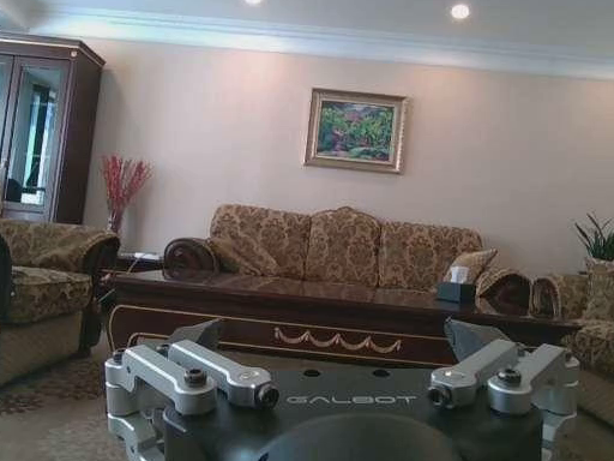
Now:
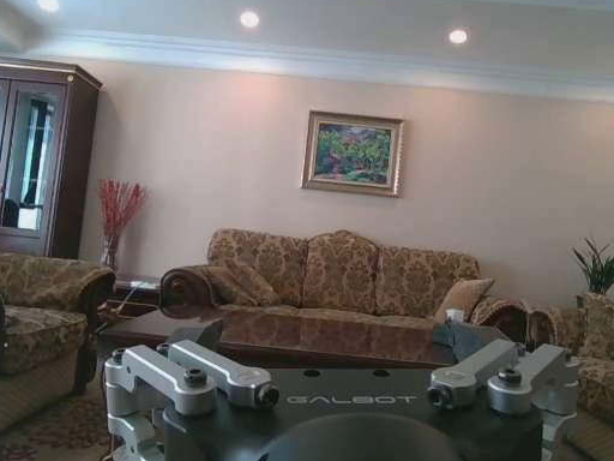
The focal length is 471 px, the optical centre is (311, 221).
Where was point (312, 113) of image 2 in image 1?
[314, 91]
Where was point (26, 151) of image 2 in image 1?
[30, 128]
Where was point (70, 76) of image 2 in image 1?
[73, 51]
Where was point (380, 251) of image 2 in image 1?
[383, 226]
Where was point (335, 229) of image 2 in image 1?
[337, 206]
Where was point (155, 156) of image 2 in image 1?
[158, 134]
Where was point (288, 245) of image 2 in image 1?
[291, 220]
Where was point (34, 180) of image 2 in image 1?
[37, 156]
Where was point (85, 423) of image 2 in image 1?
[90, 380]
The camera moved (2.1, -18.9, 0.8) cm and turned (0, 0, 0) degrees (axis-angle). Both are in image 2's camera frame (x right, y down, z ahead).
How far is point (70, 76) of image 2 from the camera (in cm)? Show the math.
Match in image 1: (73, 51)
Lens distortion: small
With the camera's turn undone = (73, 51) rotated by (0, 0, 0) degrees = (73, 51)
Disparity in y = 51 − 76 = -25 px
Pixels from centre = 51 − 221 = -170 px
Depth = (focal length × move down − pixels from centre × move ahead) ÷ disparity = (471 × (-18.9) − (-170) × 0.8) ÷ (-25) = (-8901.9 − (-136)) ÷ (-25) = -8765.9 ÷ (-25) = 350.6 cm
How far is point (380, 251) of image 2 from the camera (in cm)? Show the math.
Match in image 1: (383, 226)
Lens distortion: small
With the camera's turn undone = (383, 226) rotated by (0, 0, 0) degrees = (383, 226)
Disparity in y = 226 − 251 = -25 px
Pixels from centre = 226 − 221 = 5 px
Depth = (focal length × move down − pixels from centre × move ahead) ÷ disparity = (471 × (-18.9) − 5 × 0.8) ÷ (-25) = (-8901.9 − 4) ÷ (-25) = -8905.9 ÷ (-25) = 356.2 cm
